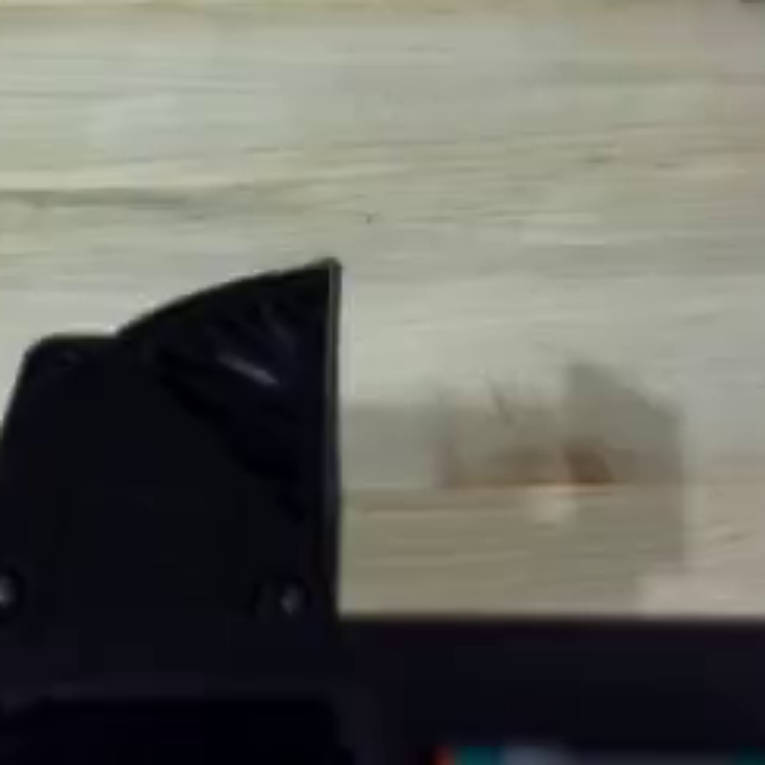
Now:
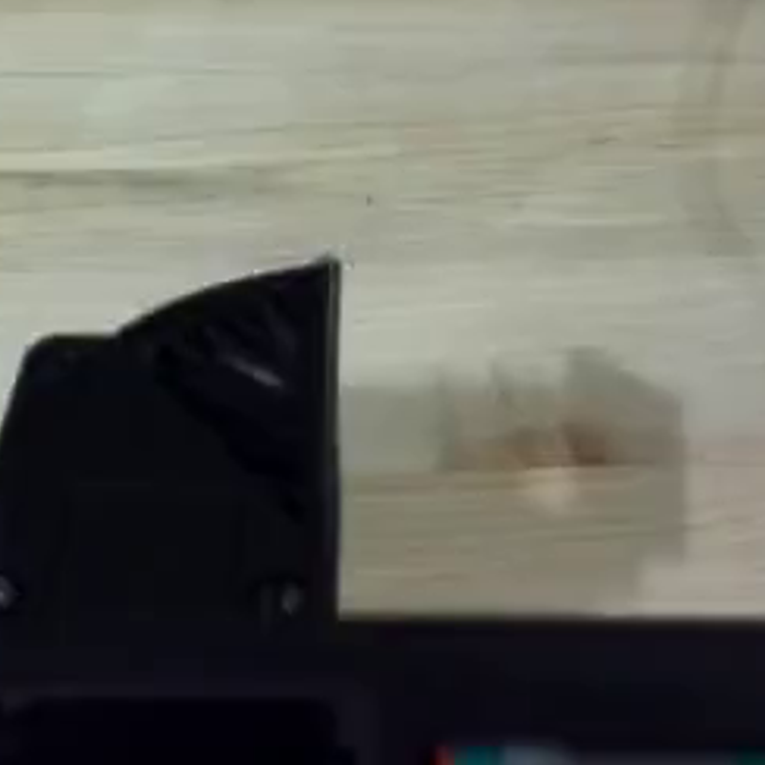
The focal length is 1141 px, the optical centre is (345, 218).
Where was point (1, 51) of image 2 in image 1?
[4, 71]
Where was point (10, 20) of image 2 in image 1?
[14, 40]
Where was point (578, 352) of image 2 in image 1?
[578, 370]
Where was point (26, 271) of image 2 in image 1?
[28, 289]
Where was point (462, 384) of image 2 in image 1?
[463, 402]
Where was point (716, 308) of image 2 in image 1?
[716, 326]
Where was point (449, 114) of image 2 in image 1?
[450, 133]
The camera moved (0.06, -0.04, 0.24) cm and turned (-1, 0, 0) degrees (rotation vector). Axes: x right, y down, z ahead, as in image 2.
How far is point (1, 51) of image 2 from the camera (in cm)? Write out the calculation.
Same point in image 1: (4, 71)
Lens distortion: small
With the camera's turn undone = (4, 71) rotated by (1, 0, 0) degrees = (3, 51)
Parallax in x = 3 − 1 = 2 px, too small to triangulate
Estimated depth ≈ 53.7 cm
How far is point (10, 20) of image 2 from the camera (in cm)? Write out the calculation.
Same point in image 1: (14, 40)
Lens distortion: small
With the camera's turn undone = (14, 40) rotated by (1, 0, 0) degrees = (13, 20)
Parallax in x = 13 − 10 = 3 px, too small to triangulate
Estimated depth ≈ 54.0 cm
